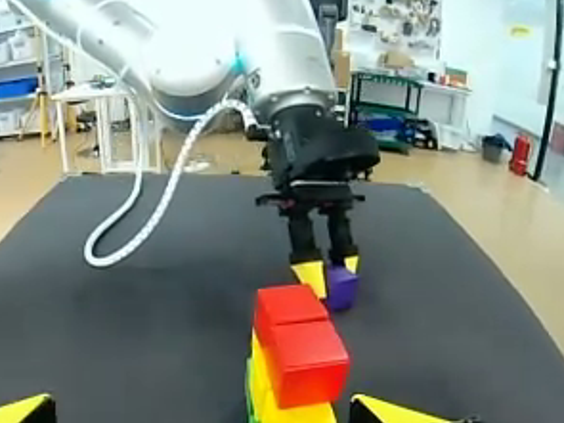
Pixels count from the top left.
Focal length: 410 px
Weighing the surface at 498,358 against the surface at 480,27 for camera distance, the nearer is the surface at 498,358.
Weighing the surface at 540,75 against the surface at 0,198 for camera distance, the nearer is the surface at 0,198.
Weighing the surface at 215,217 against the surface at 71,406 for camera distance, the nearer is the surface at 71,406.
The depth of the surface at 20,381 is 25.5cm.
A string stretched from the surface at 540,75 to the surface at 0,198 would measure 538.9cm.
